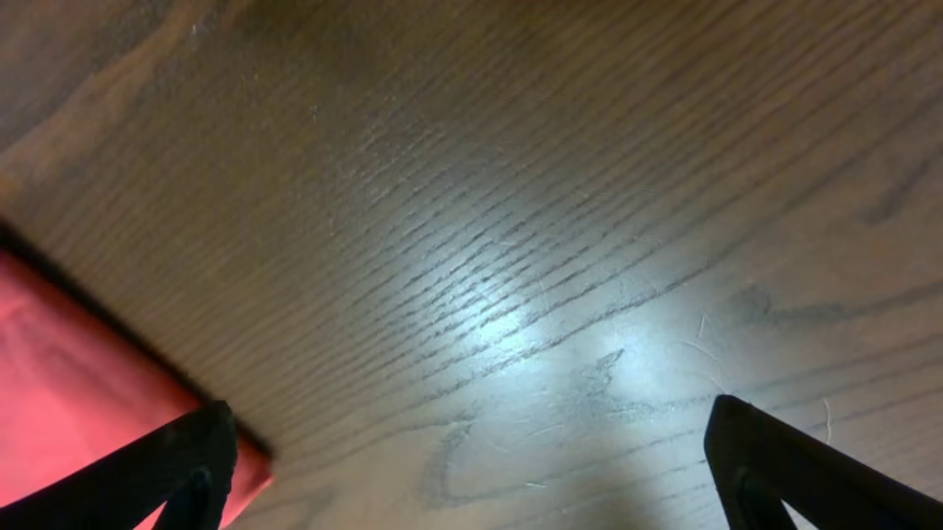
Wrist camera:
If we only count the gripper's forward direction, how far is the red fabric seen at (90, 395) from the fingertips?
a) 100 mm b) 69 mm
a
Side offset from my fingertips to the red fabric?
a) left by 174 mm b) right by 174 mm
a
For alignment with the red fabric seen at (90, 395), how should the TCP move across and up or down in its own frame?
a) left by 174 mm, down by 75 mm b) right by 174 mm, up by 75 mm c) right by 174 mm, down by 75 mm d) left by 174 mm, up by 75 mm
a
